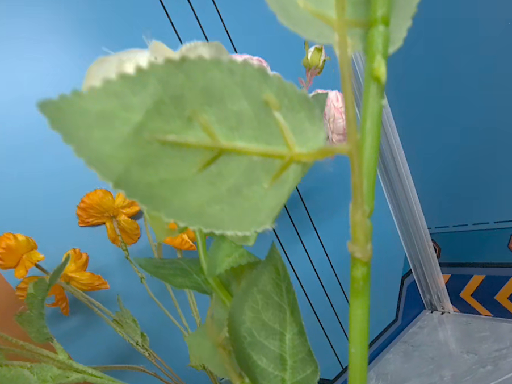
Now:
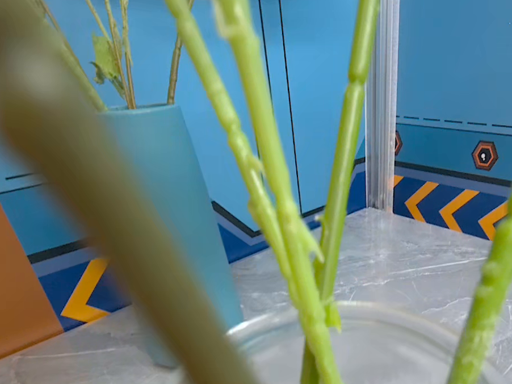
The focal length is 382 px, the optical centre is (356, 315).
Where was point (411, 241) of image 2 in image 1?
[471, 350]
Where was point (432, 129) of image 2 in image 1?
[464, 232]
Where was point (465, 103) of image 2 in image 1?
[486, 207]
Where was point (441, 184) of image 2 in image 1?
[488, 275]
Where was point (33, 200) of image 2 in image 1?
out of view
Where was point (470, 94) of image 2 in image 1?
[488, 199]
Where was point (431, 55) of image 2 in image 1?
[442, 176]
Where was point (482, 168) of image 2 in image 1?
out of view
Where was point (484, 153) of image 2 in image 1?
out of view
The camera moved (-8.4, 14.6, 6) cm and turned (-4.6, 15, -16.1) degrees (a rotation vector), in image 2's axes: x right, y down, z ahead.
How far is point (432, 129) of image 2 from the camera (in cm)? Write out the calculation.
Match in image 1: (464, 232)
Lens distortion: small, but non-square pixels can throw off triangulation
Estimated depth ≈ 69.3 cm
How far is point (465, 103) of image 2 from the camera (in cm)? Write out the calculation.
Match in image 1: (486, 207)
Lens distortion: small, but non-square pixels can throw off triangulation
Estimated depth ≈ 63.6 cm
